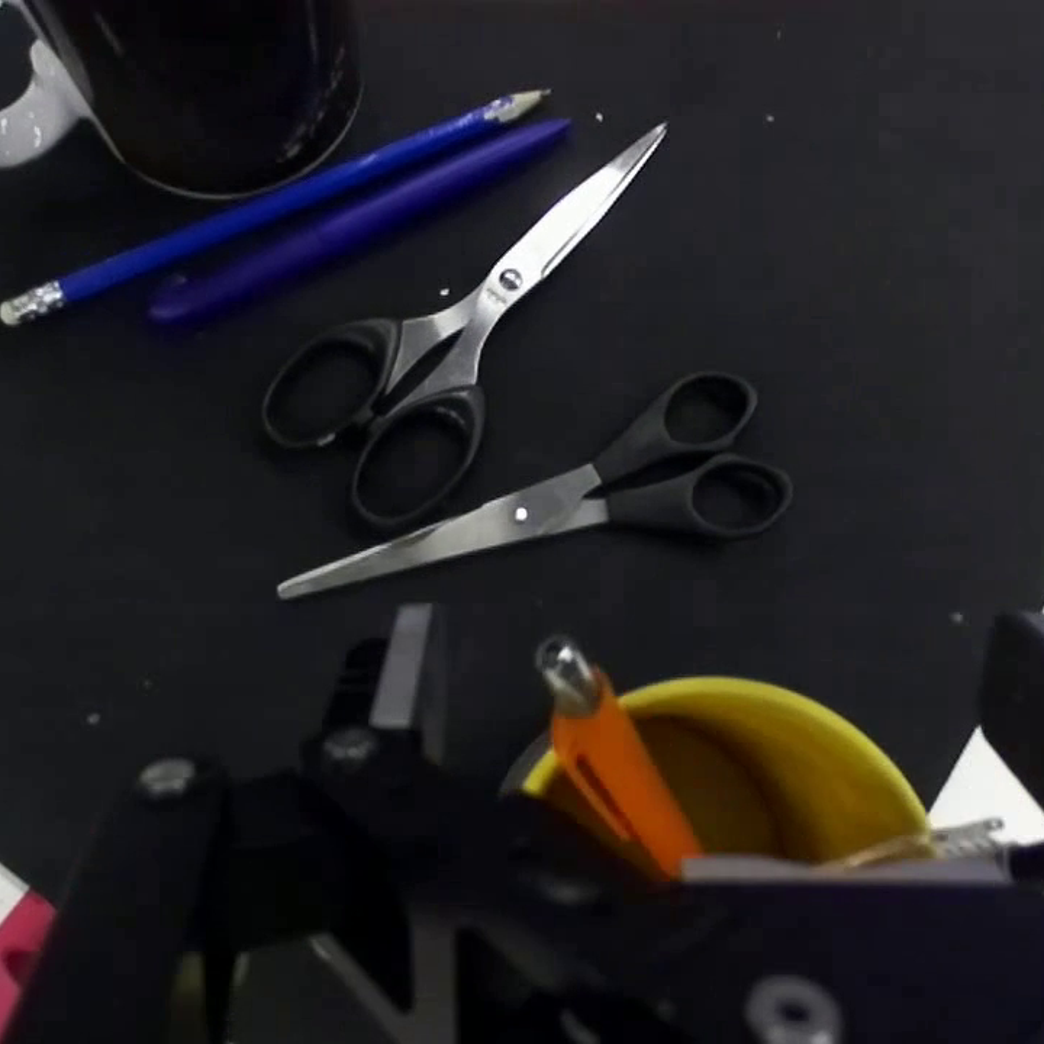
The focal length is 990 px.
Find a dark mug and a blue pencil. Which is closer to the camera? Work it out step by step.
Dark mug: at (212, 84), depth ≈ 25.8 cm
Blue pencil: at (502, 110), depth ≈ 30.9 cm
Depths: 25.8 < 30.9
Answer: dark mug
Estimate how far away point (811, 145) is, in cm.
31.6
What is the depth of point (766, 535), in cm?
28.6
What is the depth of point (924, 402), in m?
0.298
